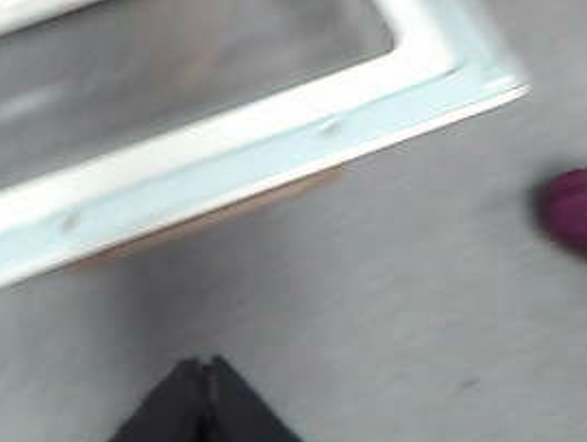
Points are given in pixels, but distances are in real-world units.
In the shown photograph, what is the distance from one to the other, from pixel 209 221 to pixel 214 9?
121 mm

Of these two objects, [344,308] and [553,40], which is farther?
[553,40]

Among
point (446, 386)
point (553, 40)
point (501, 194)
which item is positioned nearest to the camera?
point (446, 386)

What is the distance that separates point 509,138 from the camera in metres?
0.482

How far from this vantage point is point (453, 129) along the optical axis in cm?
48.5

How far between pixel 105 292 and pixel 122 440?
1.175ft

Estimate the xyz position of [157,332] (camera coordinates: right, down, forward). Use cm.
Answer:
(-6.2, 5.1, 44.8)

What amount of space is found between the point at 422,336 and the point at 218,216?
10.9cm

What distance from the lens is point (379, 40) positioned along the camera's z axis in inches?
19.96

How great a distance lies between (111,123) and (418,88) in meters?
0.155

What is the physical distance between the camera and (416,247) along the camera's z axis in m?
0.462

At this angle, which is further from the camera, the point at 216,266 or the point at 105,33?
the point at 105,33

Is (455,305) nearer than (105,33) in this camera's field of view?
Yes

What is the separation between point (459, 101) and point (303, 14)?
0.383 feet

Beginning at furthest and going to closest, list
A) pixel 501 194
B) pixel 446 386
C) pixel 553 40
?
pixel 553 40 > pixel 501 194 > pixel 446 386

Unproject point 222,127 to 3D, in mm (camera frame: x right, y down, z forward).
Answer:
(-31, -42, 439)

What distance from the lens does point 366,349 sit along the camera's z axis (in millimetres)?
443

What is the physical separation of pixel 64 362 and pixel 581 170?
24.6 cm

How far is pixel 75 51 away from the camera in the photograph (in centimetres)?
50.9

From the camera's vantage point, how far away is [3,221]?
416mm

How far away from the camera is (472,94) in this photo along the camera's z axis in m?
0.436

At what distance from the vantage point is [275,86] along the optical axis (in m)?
0.498

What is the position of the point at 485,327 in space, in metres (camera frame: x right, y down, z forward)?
(0.084, 0.047, 0.446)
